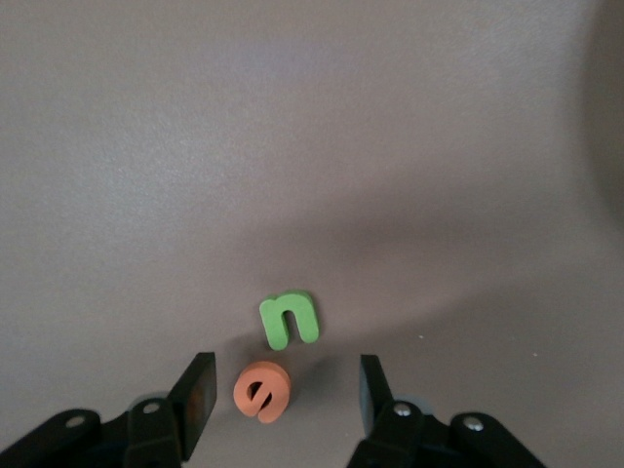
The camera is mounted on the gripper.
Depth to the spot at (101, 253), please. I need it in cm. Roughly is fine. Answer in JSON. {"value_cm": 17}
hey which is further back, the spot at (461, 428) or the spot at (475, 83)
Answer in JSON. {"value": "spot at (475, 83)"}
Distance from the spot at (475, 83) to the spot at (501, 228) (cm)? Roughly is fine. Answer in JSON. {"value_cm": 7}
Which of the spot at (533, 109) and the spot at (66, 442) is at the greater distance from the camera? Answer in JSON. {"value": "spot at (533, 109)"}
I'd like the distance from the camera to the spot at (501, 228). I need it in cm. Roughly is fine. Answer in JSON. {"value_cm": 17}
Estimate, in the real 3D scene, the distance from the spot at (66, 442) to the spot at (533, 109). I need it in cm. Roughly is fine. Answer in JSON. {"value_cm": 21}
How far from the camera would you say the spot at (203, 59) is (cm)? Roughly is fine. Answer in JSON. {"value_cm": 16}
